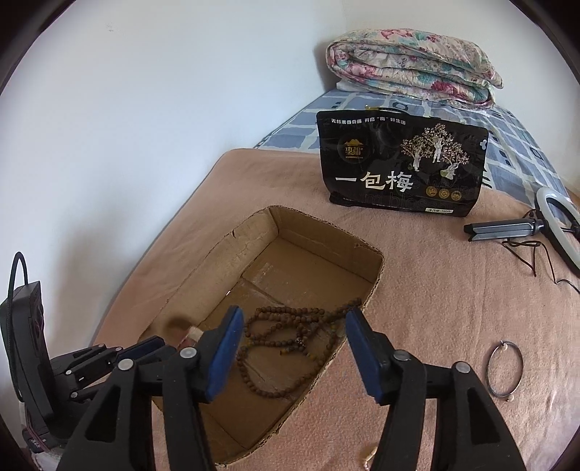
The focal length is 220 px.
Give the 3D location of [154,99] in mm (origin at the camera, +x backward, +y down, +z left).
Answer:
(-294, -295, 266)

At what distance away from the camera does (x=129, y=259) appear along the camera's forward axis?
0.360 m

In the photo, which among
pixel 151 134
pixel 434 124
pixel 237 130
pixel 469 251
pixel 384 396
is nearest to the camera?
pixel 384 396

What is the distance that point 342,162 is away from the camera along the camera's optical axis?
283 millimetres

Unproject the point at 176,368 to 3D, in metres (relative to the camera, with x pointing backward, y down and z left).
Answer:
(-0.066, 0.044, 0.043)

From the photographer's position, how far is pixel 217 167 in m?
0.469

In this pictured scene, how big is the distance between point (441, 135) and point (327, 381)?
12.32 inches

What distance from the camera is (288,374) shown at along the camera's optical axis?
0.208 m

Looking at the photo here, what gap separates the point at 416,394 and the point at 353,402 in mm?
166

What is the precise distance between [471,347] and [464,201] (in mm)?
199

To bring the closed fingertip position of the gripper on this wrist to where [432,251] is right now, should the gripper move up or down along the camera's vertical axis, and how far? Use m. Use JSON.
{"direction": "up", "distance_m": 0.036}

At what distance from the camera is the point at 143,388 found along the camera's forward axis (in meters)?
0.060

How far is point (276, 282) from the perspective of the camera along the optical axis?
0.900ft

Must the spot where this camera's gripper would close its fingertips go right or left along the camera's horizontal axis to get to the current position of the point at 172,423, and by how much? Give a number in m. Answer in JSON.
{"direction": "left", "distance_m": 0.036}

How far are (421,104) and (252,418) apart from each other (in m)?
0.985

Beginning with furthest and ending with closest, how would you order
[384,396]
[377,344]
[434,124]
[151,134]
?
[151,134] > [434,124] > [377,344] > [384,396]

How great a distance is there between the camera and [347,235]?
226 millimetres

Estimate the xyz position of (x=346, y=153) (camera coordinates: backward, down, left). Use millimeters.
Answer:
(-273, -132, -73)

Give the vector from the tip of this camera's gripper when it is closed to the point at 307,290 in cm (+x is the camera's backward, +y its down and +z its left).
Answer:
(-13.1, 1.0, -1.7)

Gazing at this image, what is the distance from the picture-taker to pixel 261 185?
1.355ft

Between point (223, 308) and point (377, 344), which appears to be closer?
point (377, 344)

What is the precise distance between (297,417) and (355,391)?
0.216 feet

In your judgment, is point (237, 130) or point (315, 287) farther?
point (237, 130)

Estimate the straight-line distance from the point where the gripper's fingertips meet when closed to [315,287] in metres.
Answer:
0.135

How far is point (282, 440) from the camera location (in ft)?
0.548

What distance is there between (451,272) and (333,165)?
0.215m

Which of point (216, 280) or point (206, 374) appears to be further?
point (216, 280)
